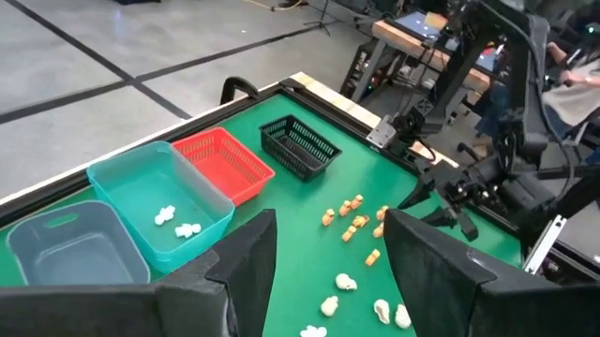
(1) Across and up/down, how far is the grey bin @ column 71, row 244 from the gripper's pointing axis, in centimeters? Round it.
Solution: Shift 32 cm to the left and 17 cm down.
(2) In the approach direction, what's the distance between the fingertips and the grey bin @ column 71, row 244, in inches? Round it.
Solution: That'd be 10 in.
